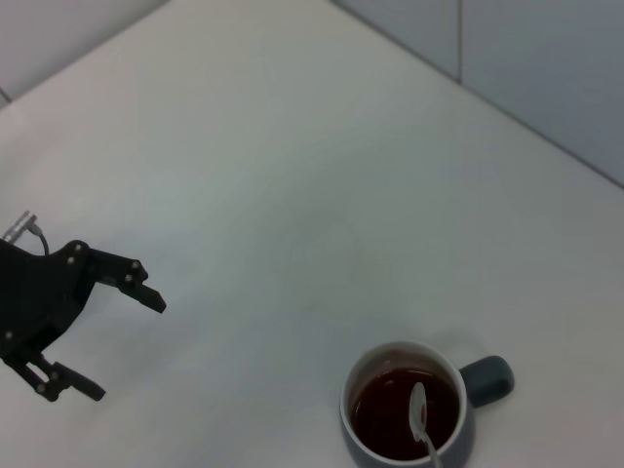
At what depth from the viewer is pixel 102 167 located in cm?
65.4

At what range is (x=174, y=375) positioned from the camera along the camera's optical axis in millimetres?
505

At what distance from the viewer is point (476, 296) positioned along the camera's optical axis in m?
0.490

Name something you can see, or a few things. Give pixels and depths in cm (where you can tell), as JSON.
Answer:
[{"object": "spoon", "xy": [419, 412], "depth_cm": 39.6}, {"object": "cup", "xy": [363, 442]}]

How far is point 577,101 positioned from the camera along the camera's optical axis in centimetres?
49.3

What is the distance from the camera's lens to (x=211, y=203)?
0.597 meters

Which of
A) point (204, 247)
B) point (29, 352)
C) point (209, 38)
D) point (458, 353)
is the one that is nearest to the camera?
point (29, 352)

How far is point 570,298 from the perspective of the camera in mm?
473

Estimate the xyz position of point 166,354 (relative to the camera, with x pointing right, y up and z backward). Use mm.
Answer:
(-133, -104, -518)

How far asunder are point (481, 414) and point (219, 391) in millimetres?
208

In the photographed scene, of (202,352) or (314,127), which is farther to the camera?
(314,127)

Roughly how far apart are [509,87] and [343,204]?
0.188 m

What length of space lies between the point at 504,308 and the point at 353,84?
0.302 metres

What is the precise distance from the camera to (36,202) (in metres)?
0.646

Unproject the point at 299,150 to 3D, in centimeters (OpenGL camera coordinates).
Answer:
(-2.0, 8.8, -61.1)

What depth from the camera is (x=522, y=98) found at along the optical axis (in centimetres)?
54.9

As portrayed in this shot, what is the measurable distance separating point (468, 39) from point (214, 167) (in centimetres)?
28.2

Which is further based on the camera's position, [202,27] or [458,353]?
[202,27]
